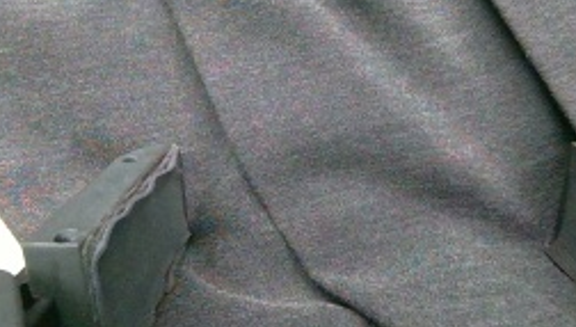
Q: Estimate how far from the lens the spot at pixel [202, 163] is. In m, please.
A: 0.127 m
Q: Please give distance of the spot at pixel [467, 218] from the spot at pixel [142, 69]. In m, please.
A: 0.093 m
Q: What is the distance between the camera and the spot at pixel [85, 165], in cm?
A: 12.5 cm
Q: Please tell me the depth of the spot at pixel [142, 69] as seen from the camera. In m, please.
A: 0.138 m
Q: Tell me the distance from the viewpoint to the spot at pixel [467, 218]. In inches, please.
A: 4.4 in
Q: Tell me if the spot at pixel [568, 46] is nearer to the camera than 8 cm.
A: No
